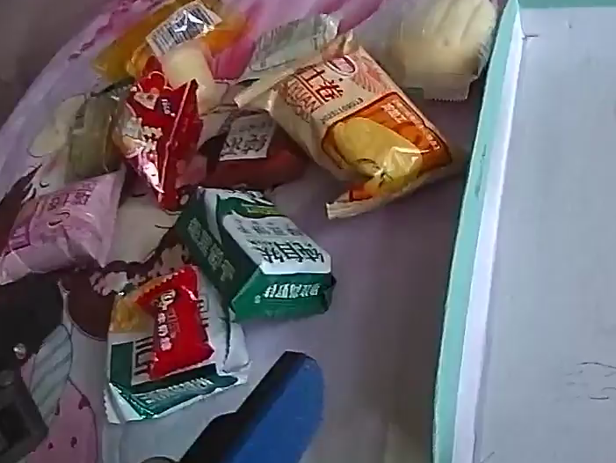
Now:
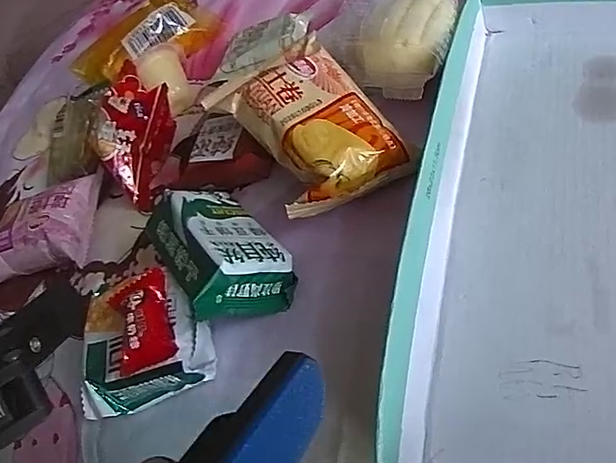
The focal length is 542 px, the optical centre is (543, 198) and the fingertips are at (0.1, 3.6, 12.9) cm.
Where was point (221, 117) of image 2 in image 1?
[255, 115]
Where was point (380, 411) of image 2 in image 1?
[436, 414]
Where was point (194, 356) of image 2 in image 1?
[228, 359]
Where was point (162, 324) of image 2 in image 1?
[195, 325]
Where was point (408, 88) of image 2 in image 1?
[450, 89]
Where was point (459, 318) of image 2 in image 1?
[506, 320]
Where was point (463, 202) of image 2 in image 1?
[507, 204]
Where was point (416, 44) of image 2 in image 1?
[458, 44]
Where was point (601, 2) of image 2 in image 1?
out of view
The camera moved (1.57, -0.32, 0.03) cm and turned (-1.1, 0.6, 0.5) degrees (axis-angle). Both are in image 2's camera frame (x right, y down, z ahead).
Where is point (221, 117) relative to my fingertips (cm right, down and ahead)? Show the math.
Same point in image 1: (255, 115)
Lens distortion: too large to triangulate
Depth ≈ 24.5 cm
Right of the camera ≈ -16.8 cm
Down from the camera ≈ -4.2 cm
Offset = (right, down, depth) − fingertips = (-16.8, -4.2, 24.5) − (0.1, 3.6, 12.9) = (-16.9, -7.8, 11.6) cm
Would the fingertips close on that exact spot? no
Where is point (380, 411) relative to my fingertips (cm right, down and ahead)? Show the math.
Same point in image 1: (436, 414)
Lens distortion: too large to triangulate
Depth ≈ 14.3 cm
Right of the camera ≈ -4.7 cm
Down from the camera ≈ 6.1 cm
Offset = (right, down, depth) − fingertips = (-4.7, 6.1, 14.3) − (0.1, 3.6, 12.9) = (-4.8, 2.5, 1.4) cm
Would the fingertips close on that exact spot? no
